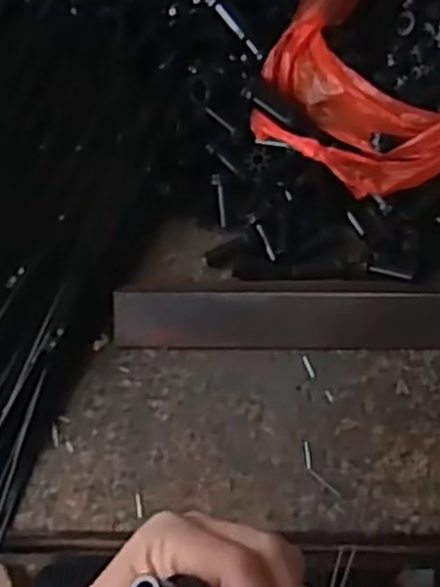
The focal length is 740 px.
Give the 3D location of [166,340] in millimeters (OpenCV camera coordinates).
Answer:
(-33, 28, 487)

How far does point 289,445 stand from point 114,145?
0.766ft

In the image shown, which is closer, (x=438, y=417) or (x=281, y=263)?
(x=438, y=417)

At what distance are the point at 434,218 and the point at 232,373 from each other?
172 mm

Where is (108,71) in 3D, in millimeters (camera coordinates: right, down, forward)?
(-83, -166, 543)

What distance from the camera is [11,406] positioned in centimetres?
46.3

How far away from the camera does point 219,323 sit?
0.476 metres

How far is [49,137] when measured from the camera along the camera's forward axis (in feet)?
1.714

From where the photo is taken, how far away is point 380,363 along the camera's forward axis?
469 millimetres

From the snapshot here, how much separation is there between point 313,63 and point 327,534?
0.305 meters

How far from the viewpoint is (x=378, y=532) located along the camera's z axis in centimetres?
42.0

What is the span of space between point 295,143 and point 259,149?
0.129 ft

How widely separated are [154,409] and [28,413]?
7.1cm

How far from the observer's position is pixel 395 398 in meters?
0.454

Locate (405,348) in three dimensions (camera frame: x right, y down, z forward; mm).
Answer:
(118, 35, 468)

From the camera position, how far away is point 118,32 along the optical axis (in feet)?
1.840

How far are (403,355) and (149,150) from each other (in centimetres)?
22.8

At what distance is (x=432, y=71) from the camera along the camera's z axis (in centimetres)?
48.9

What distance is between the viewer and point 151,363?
48.5 centimetres
